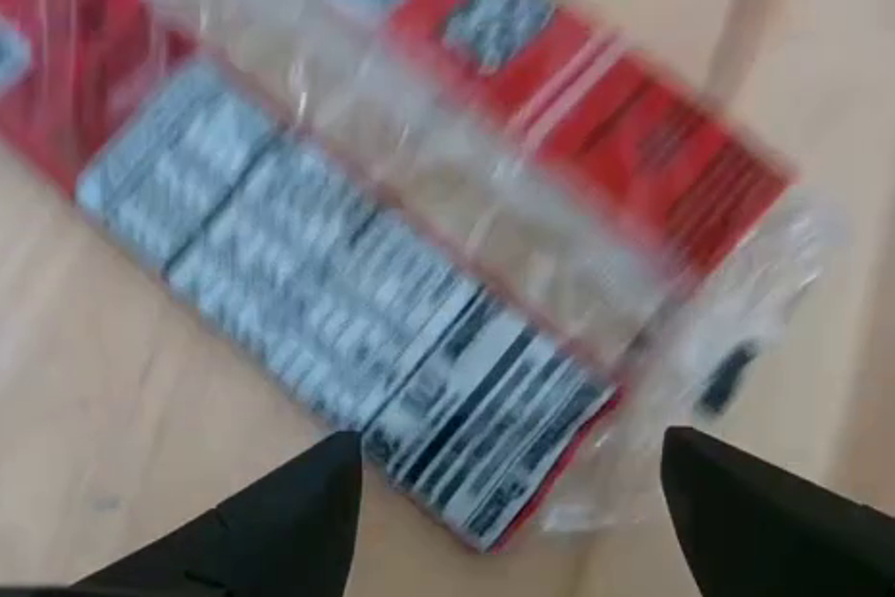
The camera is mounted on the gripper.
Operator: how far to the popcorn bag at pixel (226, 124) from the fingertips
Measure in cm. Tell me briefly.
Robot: 9.0cm away.
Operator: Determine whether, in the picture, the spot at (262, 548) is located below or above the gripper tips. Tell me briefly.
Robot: The spot at (262, 548) appears below the gripper tips in the picture.
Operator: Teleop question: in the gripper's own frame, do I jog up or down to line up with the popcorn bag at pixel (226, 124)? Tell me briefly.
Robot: You'd move up.
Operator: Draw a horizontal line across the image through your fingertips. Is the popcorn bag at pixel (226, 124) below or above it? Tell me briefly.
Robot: The popcorn bag at pixel (226, 124) appears above the fingertips in the image.
